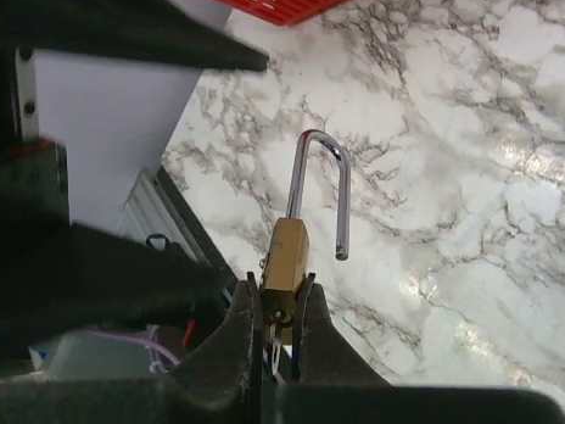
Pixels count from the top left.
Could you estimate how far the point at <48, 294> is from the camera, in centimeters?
I'd say 17.1 cm.
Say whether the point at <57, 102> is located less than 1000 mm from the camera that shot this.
yes
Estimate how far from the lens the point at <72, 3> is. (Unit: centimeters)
Looks like 12.2 cm.
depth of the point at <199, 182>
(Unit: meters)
0.687 m, roughly.
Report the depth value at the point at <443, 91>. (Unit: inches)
Maybe 16.4 in.
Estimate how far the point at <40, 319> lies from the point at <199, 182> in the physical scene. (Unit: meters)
Close to 0.530 m.
